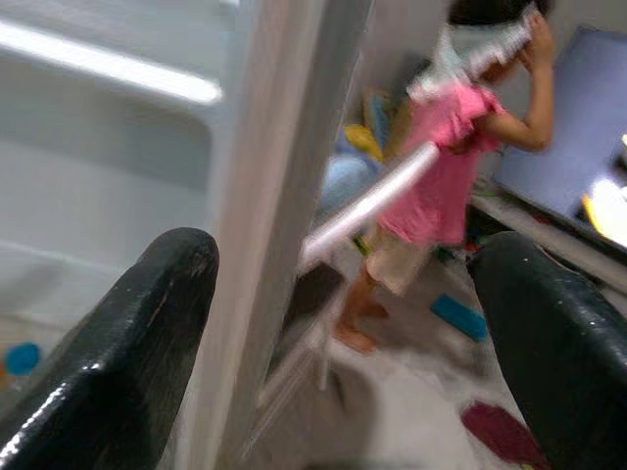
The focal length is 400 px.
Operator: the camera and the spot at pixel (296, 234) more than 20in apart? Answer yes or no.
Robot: No.
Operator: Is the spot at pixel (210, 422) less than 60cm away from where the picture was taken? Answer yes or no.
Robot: Yes.
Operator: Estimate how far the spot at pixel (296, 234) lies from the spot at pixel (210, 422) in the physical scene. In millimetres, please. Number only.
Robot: 180
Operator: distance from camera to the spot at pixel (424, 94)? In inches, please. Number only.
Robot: 35.0
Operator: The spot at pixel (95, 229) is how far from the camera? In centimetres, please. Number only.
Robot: 30.3
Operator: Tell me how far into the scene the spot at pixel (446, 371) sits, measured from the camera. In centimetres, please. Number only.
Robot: 121.5
